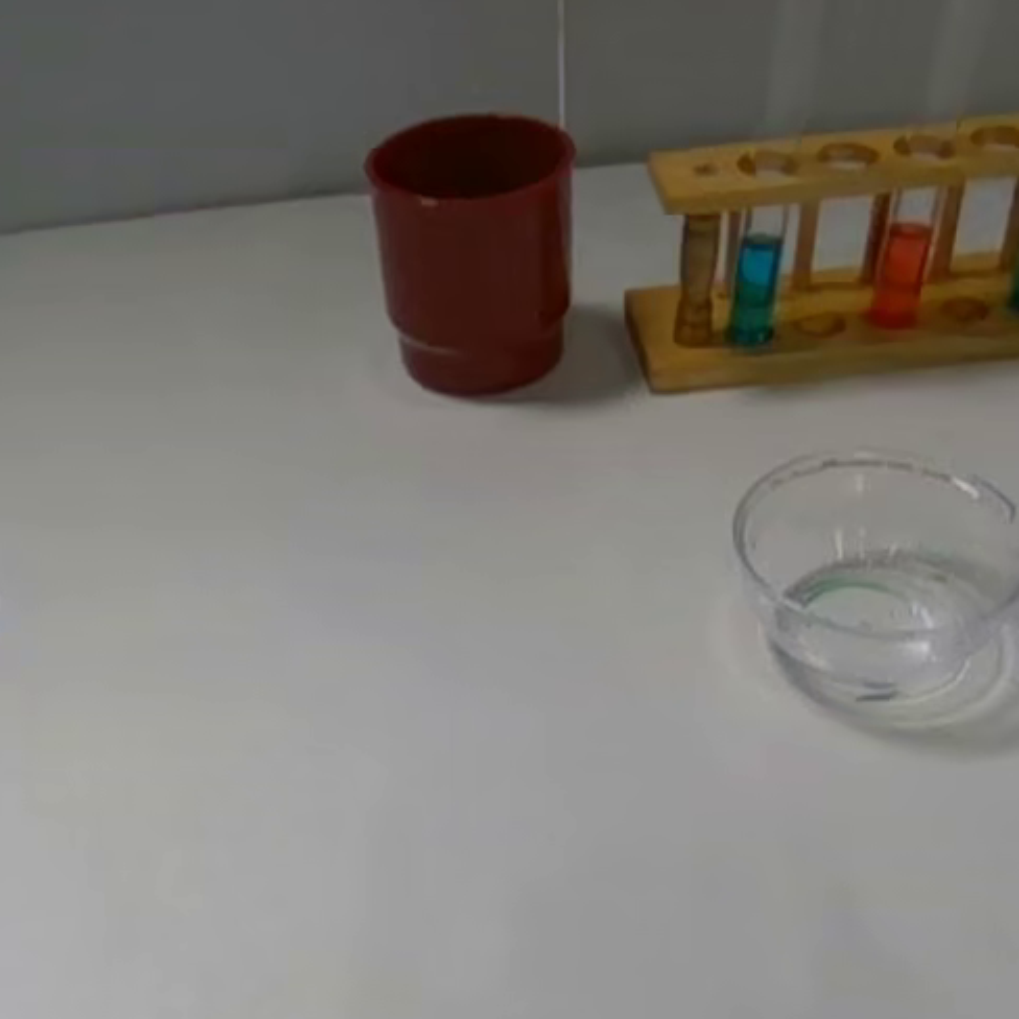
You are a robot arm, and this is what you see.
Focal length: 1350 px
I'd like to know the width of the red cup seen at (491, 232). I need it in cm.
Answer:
roughly 7.3cm
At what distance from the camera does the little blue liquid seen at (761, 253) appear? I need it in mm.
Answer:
About 520mm from the camera.
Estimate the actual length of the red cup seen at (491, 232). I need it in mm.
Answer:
It comes to about 114mm.
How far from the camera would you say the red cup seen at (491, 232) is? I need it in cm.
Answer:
The depth is 50.3cm.
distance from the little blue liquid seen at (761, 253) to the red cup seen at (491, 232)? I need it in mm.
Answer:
I'd say 107mm.
